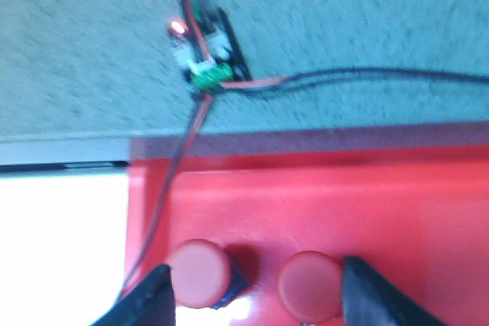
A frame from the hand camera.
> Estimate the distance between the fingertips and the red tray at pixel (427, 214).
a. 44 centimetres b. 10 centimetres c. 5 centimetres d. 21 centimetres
d
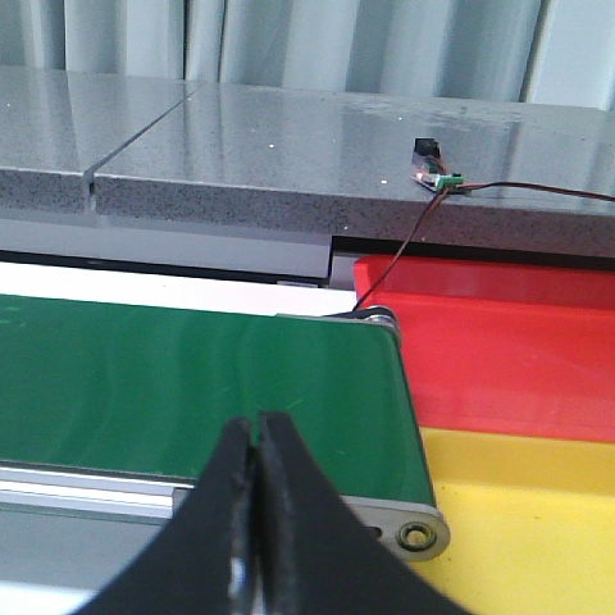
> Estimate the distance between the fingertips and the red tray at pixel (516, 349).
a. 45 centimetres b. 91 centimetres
a
